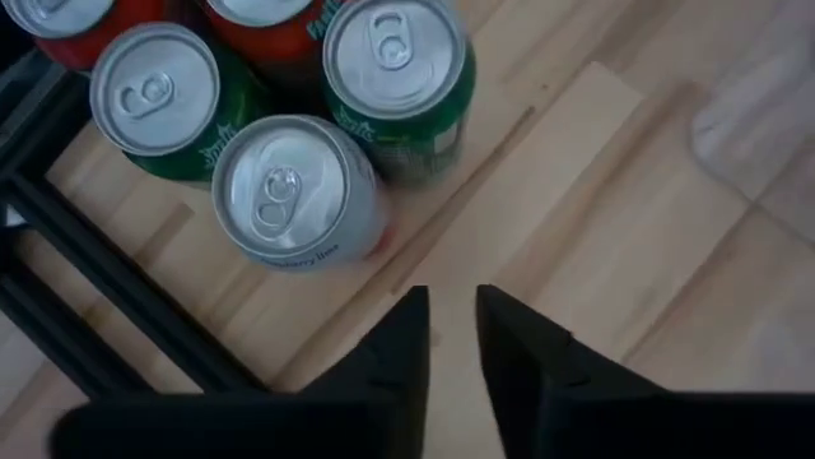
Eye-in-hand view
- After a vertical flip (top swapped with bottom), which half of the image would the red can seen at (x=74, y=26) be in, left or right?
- Left.
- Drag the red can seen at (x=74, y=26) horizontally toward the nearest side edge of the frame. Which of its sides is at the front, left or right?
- Left.
